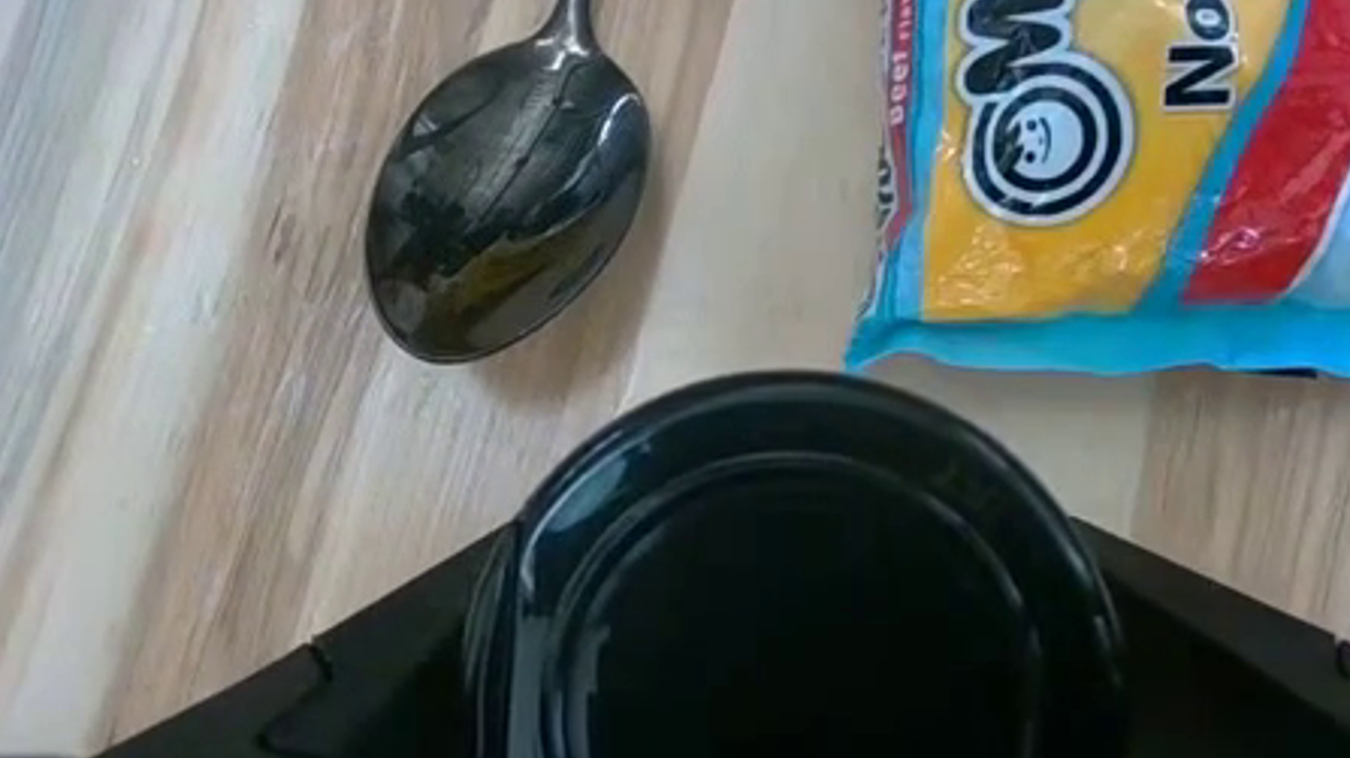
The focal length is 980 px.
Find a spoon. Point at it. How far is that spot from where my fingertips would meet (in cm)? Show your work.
Where the fingertips would meet: at (803, 565), depth ≈ 11.0 cm
Spoon: at (514, 167), depth ≈ 14.7 cm
Ahead = object depth - fingertip depth = 14.7 - 11.0 = 3.7 cm
Right of the fingertips ≈ -4.0 cm
Down from the fingertips ≈ -5.3 cm
Distance = √(ahead² + right² + down²) = √(3.7² + (-4.0)² + (-5.3)²) = 7.6 cm
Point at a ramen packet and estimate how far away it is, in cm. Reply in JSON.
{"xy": [1245, 152], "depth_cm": 13.2}
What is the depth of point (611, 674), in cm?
7.1
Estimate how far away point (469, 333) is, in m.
0.14
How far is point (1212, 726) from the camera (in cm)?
7.4
